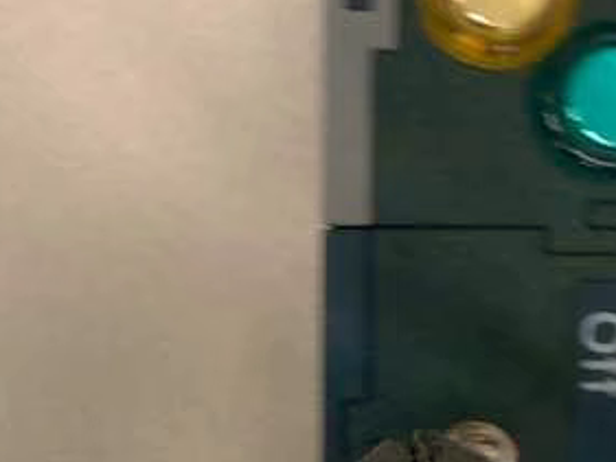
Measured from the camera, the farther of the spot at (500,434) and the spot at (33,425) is the spot at (33,425).
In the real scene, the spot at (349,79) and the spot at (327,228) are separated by 32 mm, point to point.
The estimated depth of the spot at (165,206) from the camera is 291 mm.
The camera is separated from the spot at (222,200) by 290 mm.
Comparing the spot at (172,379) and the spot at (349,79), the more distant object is the spot at (172,379).
